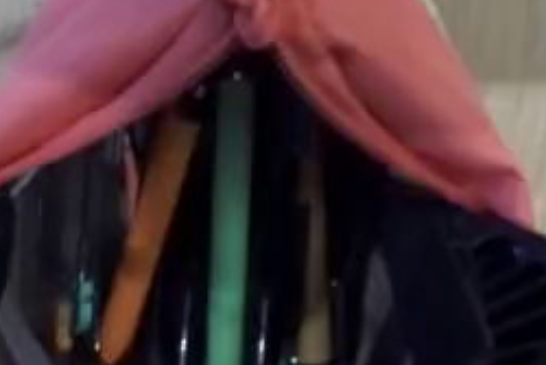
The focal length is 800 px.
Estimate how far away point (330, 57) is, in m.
0.19
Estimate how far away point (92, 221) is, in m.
0.25
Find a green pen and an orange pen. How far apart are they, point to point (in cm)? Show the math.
Green pen: at (236, 92), depth ≈ 22.0 cm
Orange pen: at (169, 160), depth ≈ 22.2 cm
Difference across the image ≈ 2.6 cm
Depth difference = 22.2 - 22.0 = 0.2 cm
Straight-line distance = √(difference across the image² + depth difference²) = √(2.6² + 0.2²) = 2.6 cm
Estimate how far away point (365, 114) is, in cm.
19.7
